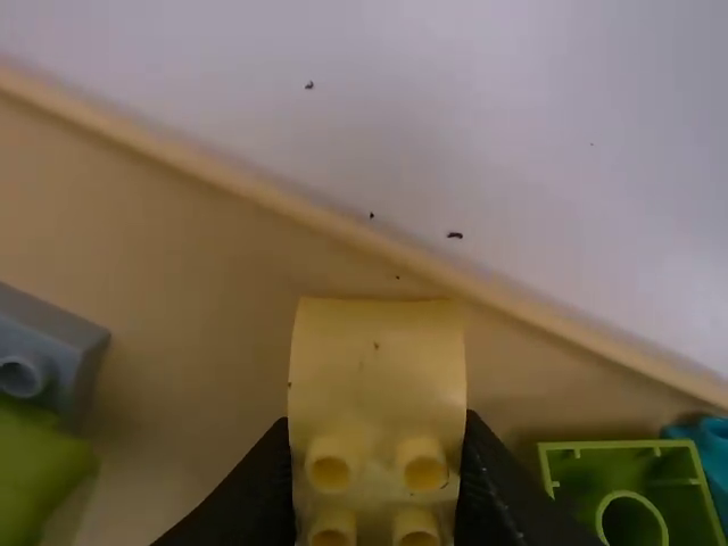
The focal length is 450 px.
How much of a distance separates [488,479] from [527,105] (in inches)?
2.59

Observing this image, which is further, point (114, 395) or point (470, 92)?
point (114, 395)

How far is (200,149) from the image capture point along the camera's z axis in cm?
8.7

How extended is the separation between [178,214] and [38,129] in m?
0.03

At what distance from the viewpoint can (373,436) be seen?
0.08 m

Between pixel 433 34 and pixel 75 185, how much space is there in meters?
0.07

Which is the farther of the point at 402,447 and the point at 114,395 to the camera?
the point at 114,395

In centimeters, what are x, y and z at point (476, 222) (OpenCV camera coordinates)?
(2.1, -1.1, 9.0)

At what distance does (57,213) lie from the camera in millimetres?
88

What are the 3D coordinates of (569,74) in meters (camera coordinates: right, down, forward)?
(0.036, -0.037, 0.081)

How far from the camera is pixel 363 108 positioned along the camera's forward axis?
8.4 centimetres

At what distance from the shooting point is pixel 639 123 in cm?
8.3

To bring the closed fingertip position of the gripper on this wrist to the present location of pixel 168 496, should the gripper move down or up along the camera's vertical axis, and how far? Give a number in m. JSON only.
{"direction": "down", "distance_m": 0.022}

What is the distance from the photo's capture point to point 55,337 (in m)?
0.09

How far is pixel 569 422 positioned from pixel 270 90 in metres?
0.09

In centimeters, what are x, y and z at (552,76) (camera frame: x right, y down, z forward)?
(3.3, -3.7, 8.1)

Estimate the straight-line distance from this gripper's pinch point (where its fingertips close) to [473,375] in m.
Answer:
0.03

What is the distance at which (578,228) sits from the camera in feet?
0.29

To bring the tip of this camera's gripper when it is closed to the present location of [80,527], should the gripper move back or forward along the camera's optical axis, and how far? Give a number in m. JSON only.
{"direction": "forward", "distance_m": 0.023}

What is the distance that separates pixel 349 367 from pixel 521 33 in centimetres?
6.7

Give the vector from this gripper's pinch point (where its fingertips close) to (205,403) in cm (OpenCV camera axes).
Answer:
(-4.0, -0.5, 0.9)

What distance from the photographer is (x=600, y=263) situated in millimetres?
92

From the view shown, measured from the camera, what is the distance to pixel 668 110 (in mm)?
83

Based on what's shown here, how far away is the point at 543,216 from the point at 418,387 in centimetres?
4.3
